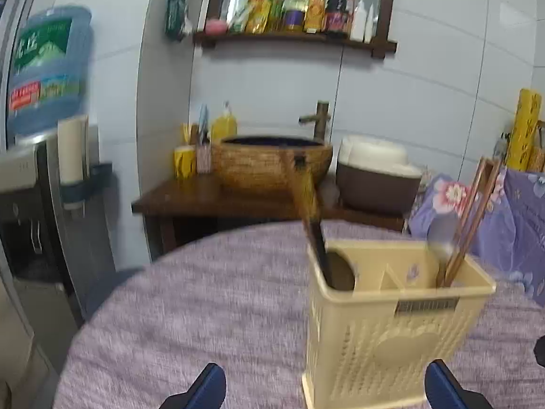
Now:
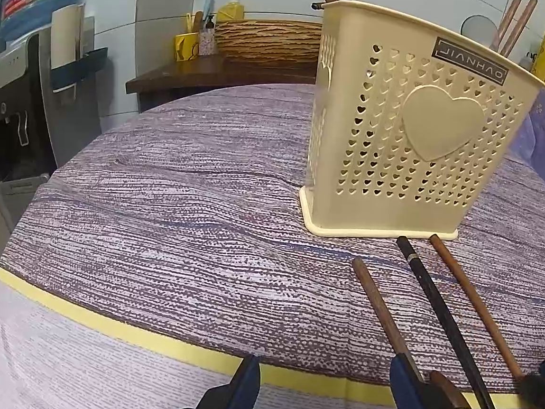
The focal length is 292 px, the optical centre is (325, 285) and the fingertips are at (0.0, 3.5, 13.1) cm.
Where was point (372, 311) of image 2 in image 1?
out of view
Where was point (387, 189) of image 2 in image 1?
[367, 388]
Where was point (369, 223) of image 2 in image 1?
[356, 406]
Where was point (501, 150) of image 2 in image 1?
[459, 338]
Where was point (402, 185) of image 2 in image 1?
[378, 383]
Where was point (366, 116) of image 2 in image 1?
[347, 360]
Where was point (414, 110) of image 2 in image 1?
[382, 350]
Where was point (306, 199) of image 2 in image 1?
[308, 385]
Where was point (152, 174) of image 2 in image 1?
[180, 357]
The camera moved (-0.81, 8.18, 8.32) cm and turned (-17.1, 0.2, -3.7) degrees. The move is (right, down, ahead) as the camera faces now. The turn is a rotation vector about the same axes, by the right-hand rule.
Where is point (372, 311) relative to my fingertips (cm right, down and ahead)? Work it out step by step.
In image 1: out of view, so can't triangulate
Depth by eye ≈ 17.2 cm
Right of the camera = (x - centre x) * depth / focal length = (372 - 325) * 17.2 / 292 = 2.8 cm
Down from the camera = (y - centre y) * depth / focal length = (311 - 285) * 17.2 / 292 = 1.5 cm
Offset = (right, down, depth) - fingertips = (2.8, 1.5, 17.2) - (0.0, 3.5, 13.1) = (2.8, -2.0, 4.1) cm
Is that point where the fingertips would close? no
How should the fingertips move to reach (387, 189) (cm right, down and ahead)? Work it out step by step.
In image 1: (367, 388)
Lens distortion: too large to triangulate
Depth by eye ≈ 18.2 cm
Right of the camera ≈ 4.1 cm
Down from the camera ≈ -6.4 cm
Offset = (right, down, depth) - fingertips = (4.1, -6.4, 18.2) - (0.0, 3.5, 13.1) = (4.1, -9.9, 5.1) cm
Is that point where the fingertips would close? no
